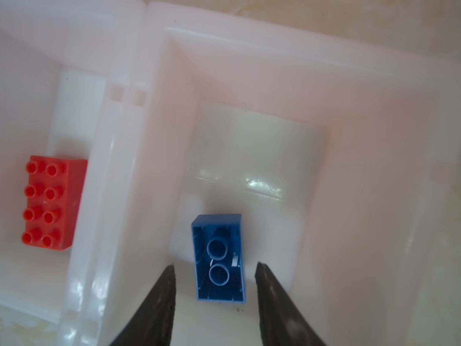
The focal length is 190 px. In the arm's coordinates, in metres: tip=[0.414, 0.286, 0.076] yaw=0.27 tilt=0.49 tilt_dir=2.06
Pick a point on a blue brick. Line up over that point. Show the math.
Blue brick: pixel (215, 229)
Going straight down, the gripper lands at: (217, 253)
Gap right in the picture ~ -0.001 m
Gap up in the picture ~ 0.012 m
Picture right, in the arm's axes = (cos(yaw), sin(yaw)) = (cos(0.27), sin(0.27)) = (0.964, 0.267)
Picture up, in the arm's axes = (-sin(yaw), cos(yaw)) = (-0.267, 0.964)
Move = gap right * picture right + gap up * picture up = -0.001 * (0.964, 0.267) + 0.012 * (-0.267, 0.964) = (-0.004, 0.011) m
Target = tip + move = (0.414, 0.286) + (-0.004, 0.011) = (0.410, 0.297) m
Length of the move = sqrt((-0.004)**2 + 0.011**2) = 0.012 m
Lined up already (within 0.02 m)? 0.012 < 0.02, so yes
